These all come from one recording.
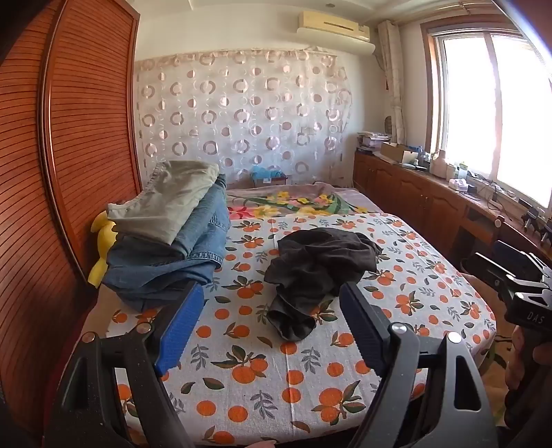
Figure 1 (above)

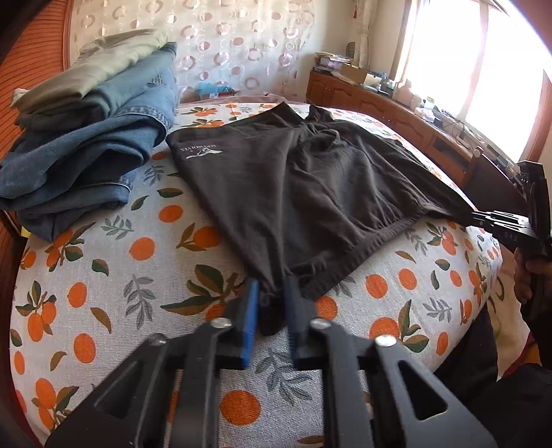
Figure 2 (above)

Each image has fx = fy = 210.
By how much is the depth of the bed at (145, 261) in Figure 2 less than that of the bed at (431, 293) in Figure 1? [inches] 6.3 inches
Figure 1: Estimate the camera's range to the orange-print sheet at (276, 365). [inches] 8.1 inches
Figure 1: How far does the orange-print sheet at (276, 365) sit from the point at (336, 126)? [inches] 86.8 inches
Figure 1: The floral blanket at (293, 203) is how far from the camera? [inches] 47.7 inches
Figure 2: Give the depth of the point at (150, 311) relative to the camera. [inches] 4.0 inches
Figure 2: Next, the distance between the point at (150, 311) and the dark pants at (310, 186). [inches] 6.1 inches
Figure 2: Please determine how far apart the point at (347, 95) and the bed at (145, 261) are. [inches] 75.3 inches
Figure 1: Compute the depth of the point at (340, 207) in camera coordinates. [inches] 47.8 inches
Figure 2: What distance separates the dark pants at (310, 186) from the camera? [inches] 7.1 inches
